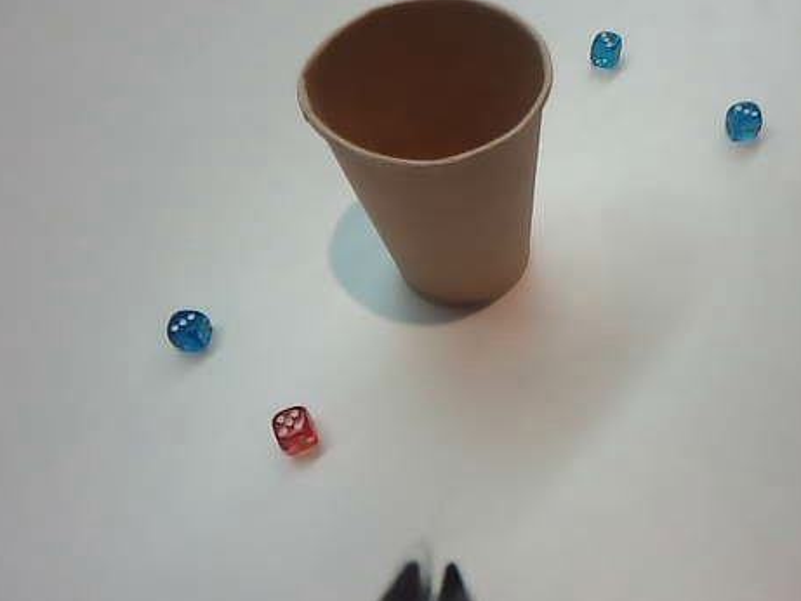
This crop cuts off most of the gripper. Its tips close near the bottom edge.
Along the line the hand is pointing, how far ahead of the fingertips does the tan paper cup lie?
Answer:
roughly 21.1 cm
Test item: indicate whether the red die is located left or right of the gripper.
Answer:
left
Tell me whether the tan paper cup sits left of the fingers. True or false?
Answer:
true
